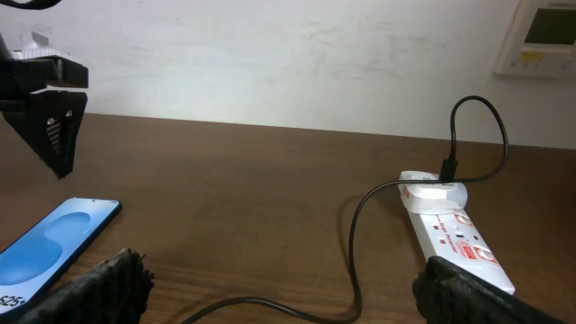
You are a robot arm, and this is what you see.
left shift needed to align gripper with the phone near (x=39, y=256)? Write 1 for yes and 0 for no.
1
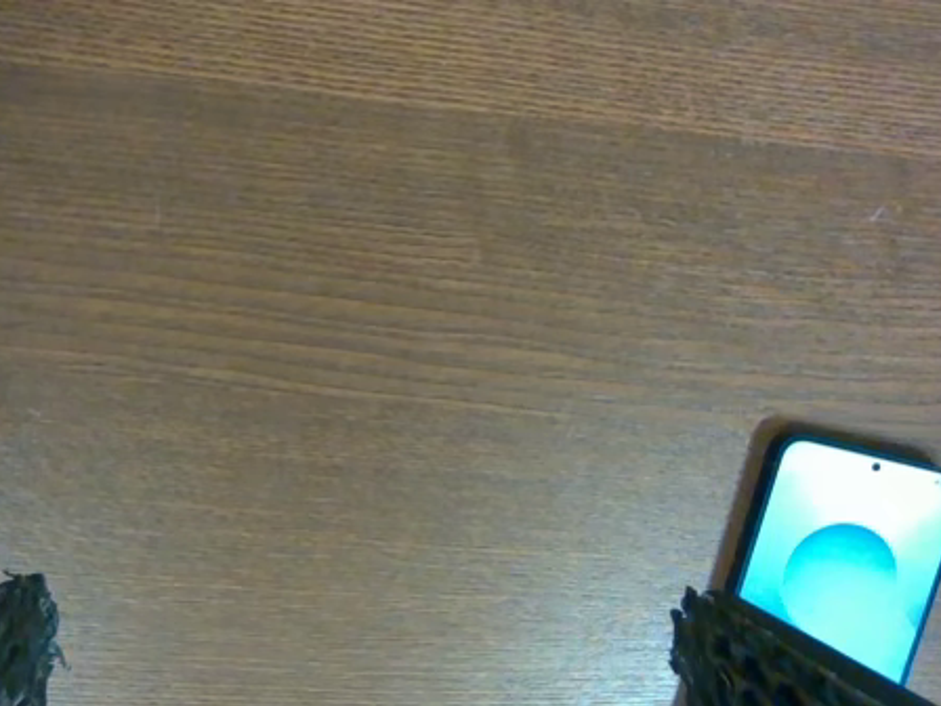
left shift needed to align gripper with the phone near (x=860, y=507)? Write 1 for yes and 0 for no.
0
